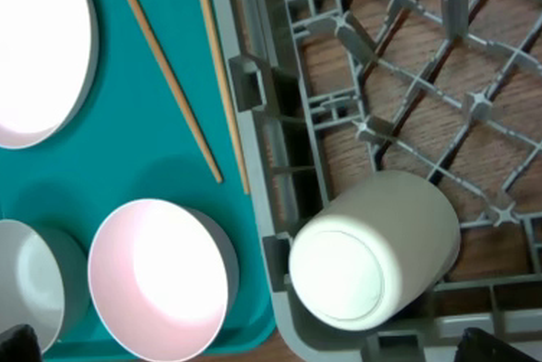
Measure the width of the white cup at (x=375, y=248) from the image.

That'd be about 5.8 cm.

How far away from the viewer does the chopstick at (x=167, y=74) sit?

The depth is 37.3 cm.

